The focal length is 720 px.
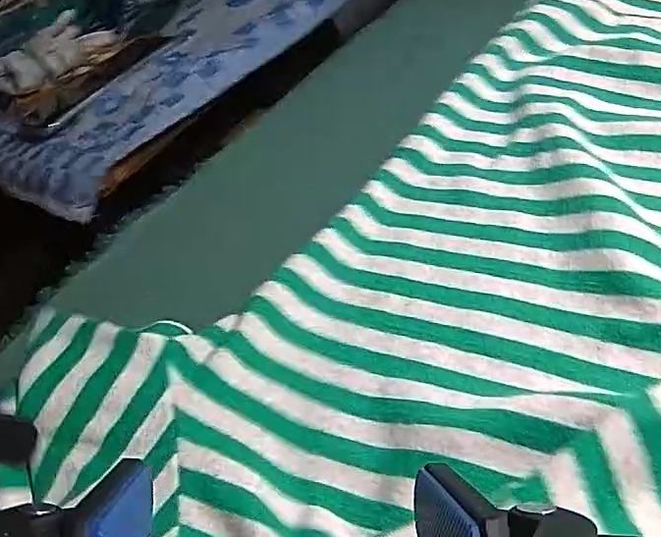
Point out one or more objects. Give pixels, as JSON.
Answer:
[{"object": "blue-patterned cloth", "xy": [175, 51]}]

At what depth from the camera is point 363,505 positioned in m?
0.221

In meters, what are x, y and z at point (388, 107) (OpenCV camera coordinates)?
(0.034, -0.092, 0.412)

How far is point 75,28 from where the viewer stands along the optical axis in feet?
2.534

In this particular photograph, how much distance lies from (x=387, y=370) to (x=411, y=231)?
77 mm

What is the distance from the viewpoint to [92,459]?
0.823 ft

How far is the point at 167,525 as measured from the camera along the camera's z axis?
0.751 ft

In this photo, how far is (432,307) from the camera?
0.276 metres

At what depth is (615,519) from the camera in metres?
0.168

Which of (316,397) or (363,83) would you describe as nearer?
(316,397)

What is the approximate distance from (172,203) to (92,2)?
1.772ft

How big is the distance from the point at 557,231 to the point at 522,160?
54 millimetres

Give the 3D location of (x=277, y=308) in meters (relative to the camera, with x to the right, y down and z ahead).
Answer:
(-0.021, 0.016, 0.297)

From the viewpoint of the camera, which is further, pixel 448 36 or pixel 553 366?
pixel 448 36

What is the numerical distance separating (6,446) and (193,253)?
0.152 meters

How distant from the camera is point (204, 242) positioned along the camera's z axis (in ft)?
1.228

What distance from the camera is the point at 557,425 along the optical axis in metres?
0.210

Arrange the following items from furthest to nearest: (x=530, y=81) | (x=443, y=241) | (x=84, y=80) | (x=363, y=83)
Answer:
(x=84, y=80) > (x=363, y=83) > (x=530, y=81) > (x=443, y=241)
